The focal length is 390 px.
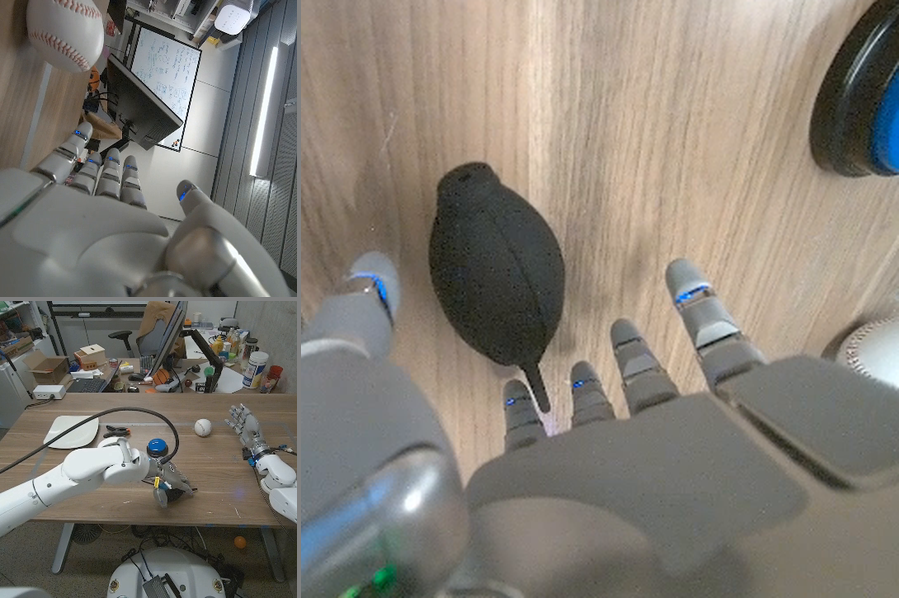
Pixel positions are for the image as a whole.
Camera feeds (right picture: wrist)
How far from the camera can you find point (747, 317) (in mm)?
311

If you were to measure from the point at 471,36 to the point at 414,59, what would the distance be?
0.02m

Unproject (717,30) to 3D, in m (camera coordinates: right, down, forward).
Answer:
(0.045, -0.101, 0.185)

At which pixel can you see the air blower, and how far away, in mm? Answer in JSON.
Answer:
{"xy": [496, 269], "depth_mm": 136}

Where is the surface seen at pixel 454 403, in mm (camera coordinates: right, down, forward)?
(-86, 57, 217)

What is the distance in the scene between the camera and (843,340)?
392 millimetres

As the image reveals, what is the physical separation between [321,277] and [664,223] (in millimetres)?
171

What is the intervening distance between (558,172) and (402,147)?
6.8 cm

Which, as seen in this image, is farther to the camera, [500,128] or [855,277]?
[855,277]

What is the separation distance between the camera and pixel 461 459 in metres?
0.25

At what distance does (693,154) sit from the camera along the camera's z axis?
212 millimetres

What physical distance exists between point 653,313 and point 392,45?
0.628 ft

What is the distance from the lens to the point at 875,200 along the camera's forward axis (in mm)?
307

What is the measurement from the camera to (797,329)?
35.3 centimetres

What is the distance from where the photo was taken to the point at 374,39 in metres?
0.12

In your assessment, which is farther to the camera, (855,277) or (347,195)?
(855,277)

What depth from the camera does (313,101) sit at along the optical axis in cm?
11.6

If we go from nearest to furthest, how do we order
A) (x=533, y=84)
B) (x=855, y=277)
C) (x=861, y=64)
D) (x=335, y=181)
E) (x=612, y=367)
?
1. (x=335, y=181)
2. (x=533, y=84)
3. (x=861, y=64)
4. (x=612, y=367)
5. (x=855, y=277)
